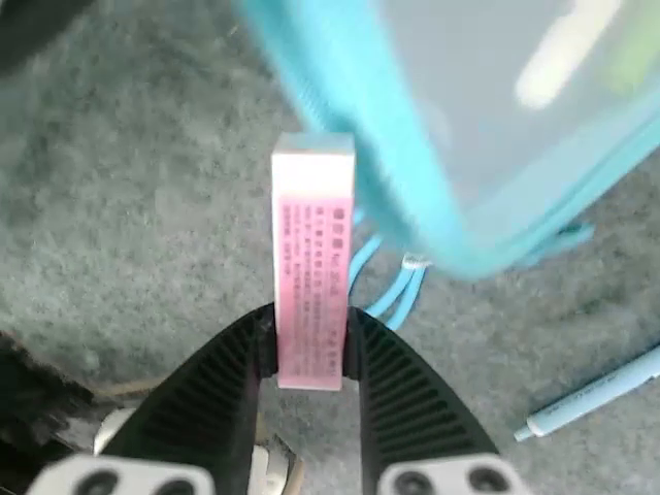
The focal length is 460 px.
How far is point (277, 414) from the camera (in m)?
0.243
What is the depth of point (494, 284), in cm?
20.9
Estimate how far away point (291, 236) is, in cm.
10.9
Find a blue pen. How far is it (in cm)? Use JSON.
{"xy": [598, 397], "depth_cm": 22.7}
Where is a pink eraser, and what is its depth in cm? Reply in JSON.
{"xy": [311, 278], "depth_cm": 11.4}
